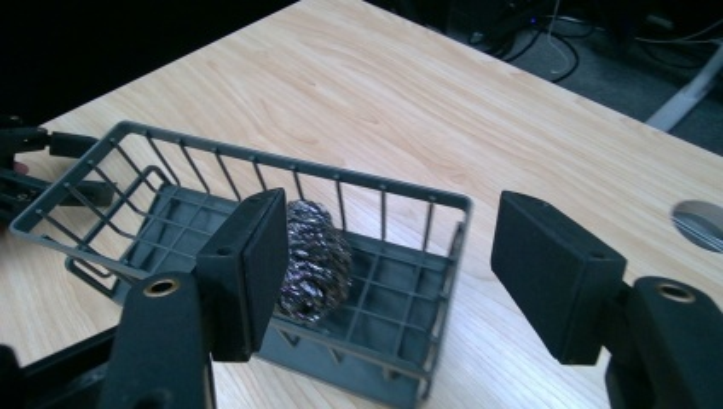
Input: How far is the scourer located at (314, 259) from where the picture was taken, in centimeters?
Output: Relative to the camera, the scourer located at (314, 259) sits at a depth of 18.4 cm.
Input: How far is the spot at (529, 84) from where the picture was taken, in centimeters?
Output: Relative to the camera, the spot at (529, 84) sits at a depth of 40.3 cm.
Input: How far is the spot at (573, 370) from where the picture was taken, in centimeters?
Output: Relative to the camera, the spot at (573, 370) sits at a depth of 23.0 cm.
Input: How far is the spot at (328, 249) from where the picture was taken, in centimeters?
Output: Relative to the camera, the spot at (328, 249) sits at a depth of 19.0 cm.
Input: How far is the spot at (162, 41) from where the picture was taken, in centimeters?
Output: Relative to the camera, the spot at (162, 41) sits at a depth of 66.6 cm.
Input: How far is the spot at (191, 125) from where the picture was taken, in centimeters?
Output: Relative to the camera, the spot at (191, 125) sits at a depth of 39.6 cm.
